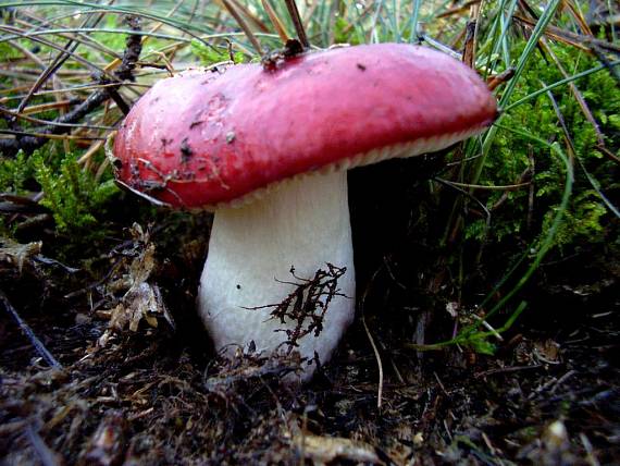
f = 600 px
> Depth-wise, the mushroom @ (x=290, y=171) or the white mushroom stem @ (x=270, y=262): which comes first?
Closer: the mushroom
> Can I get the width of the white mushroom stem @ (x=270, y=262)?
Probably around 38 mm.
